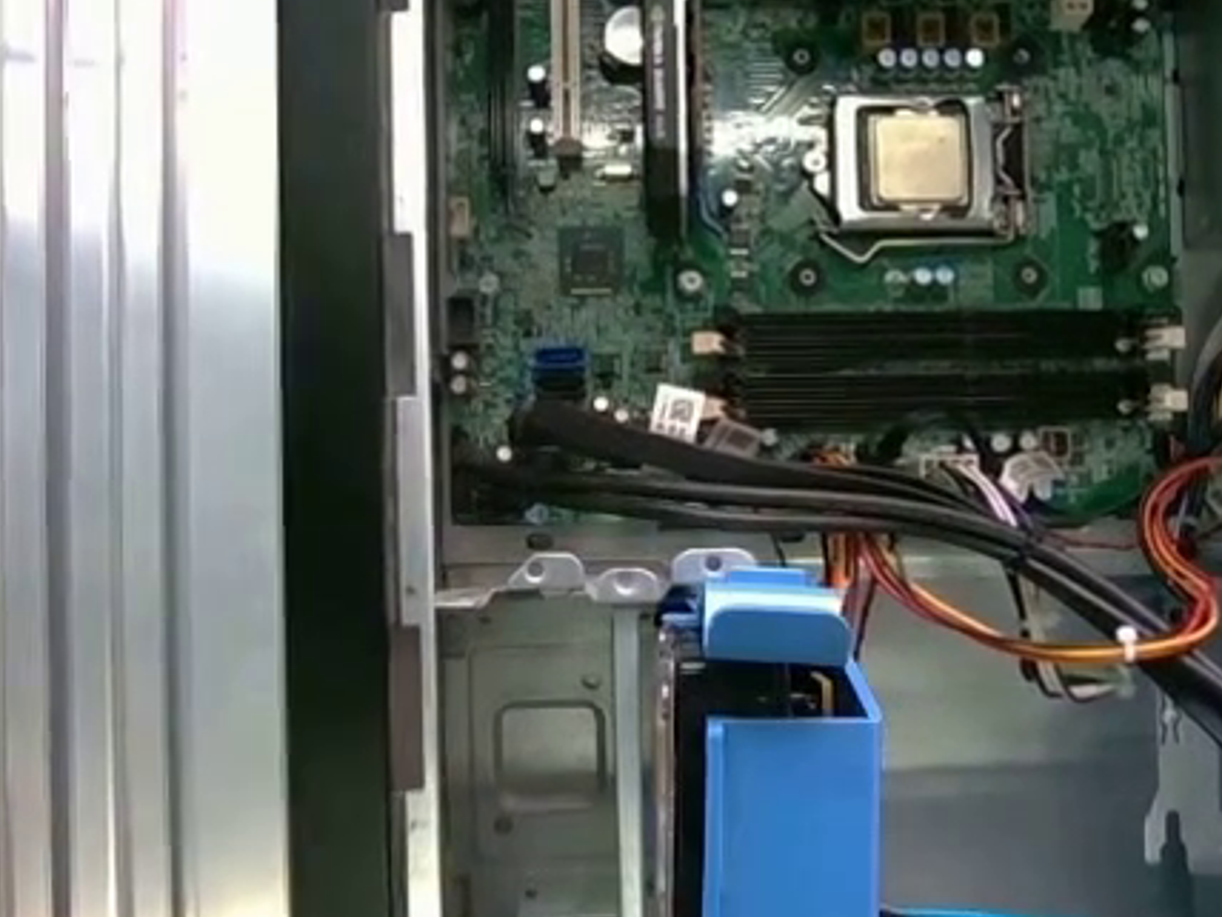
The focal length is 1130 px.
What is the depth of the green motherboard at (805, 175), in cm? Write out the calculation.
Real size ≈ 24.3 cm
Opposite edges: (446, 175), (1169, 175)
Apparent size = 1169 − 446 = 723 px
Depth = focal length × real size / apparent size = 1130 × 24.3 / 723 = 38.0 cm
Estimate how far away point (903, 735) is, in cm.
38.9
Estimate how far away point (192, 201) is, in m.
0.383
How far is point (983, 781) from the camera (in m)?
0.390
